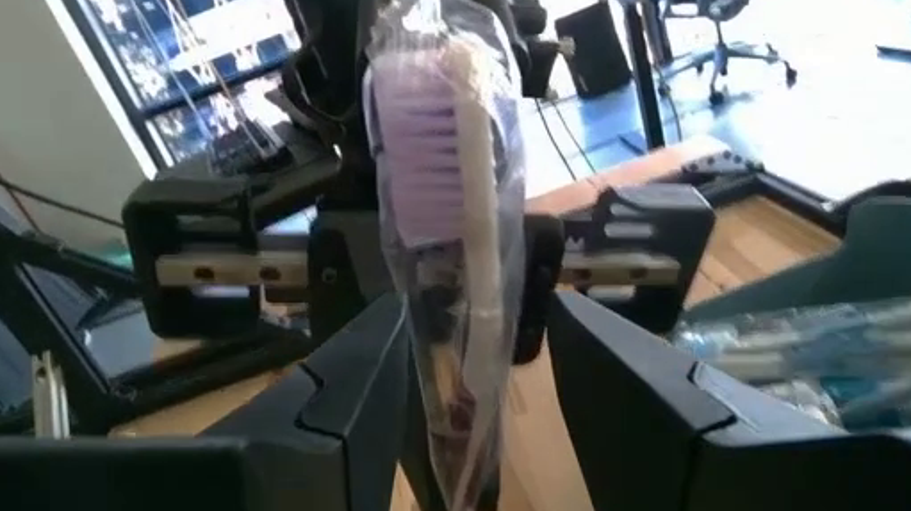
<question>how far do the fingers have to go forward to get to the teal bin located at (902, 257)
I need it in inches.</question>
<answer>Roughly 10.0 inches.</answer>
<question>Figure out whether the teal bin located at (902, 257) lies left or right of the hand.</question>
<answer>Right.</answer>
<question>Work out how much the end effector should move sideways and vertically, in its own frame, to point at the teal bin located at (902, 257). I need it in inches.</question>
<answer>Right: 12.1 inches / down: 4.3 inches.</answer>
